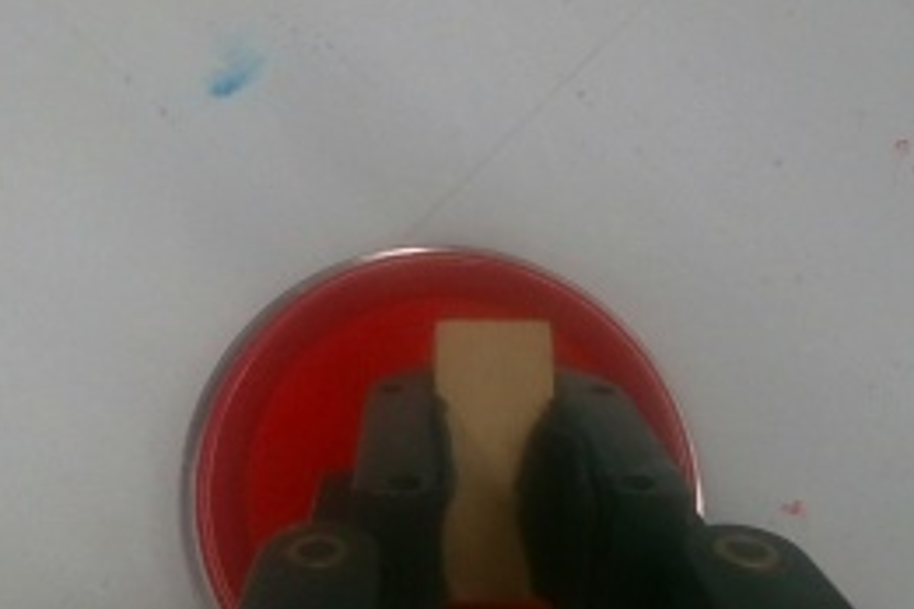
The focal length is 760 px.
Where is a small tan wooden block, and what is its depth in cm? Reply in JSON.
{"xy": [492, 358], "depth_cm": 9.5}
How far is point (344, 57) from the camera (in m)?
0.147
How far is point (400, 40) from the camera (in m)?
0.149
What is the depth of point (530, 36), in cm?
15.3
